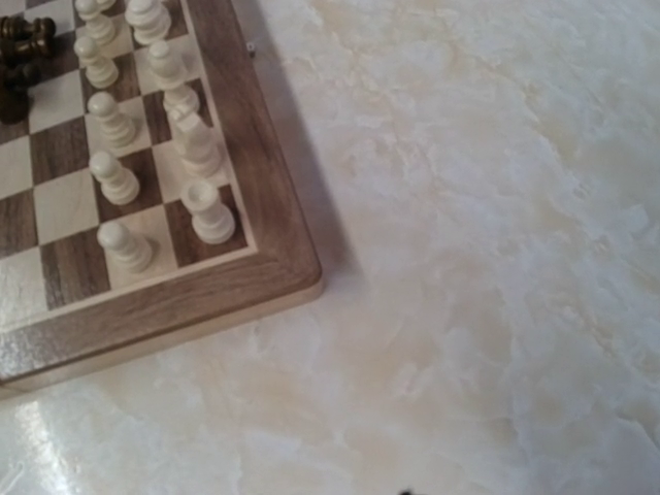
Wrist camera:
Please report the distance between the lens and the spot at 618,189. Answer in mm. 247
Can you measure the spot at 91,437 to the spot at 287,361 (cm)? 9.3
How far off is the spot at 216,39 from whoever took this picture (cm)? 25.2
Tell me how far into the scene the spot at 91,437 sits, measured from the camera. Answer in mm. 210
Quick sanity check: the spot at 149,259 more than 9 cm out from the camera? yes
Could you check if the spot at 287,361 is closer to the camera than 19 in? yes
